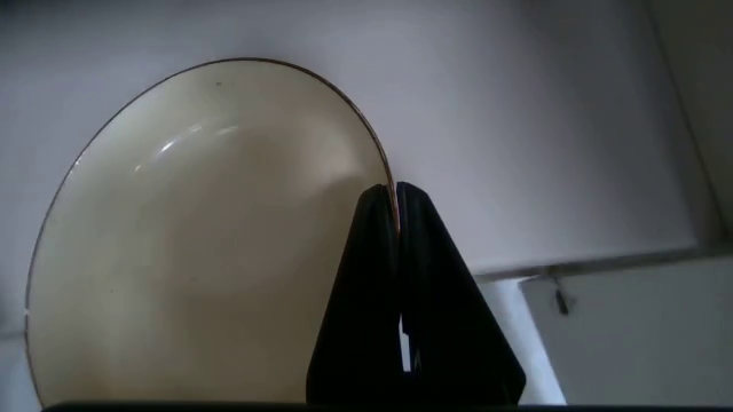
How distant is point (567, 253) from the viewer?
0.232 m

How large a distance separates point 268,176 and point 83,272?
0.101m

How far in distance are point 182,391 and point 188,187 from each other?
0.097 meters

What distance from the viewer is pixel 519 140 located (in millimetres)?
237

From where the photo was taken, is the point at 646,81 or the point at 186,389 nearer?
the point at 186,389

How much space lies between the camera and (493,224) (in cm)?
24.2

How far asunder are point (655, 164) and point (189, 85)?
10.70 inches

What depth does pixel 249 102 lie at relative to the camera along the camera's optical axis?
0.591 ft

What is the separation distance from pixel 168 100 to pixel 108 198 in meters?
0.059

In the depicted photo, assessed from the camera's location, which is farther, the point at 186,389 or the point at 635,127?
the point at 635,127

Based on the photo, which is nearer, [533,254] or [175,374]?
[175,374]

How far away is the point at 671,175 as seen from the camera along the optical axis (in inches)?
8.99

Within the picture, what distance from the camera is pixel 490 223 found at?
242mm

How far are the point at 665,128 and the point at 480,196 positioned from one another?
0.394 ft

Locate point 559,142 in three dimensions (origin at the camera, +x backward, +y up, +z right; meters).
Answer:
(-0.236, 0.040, 0.123)

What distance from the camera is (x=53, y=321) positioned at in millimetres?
166

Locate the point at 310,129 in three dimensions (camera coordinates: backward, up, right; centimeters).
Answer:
(-17.6, 3.6, -2.6)

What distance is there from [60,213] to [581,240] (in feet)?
0.941

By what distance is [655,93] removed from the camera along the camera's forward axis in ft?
0.756

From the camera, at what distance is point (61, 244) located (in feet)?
0.579

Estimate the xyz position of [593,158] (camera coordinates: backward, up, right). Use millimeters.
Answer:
(-235, 30, 145)
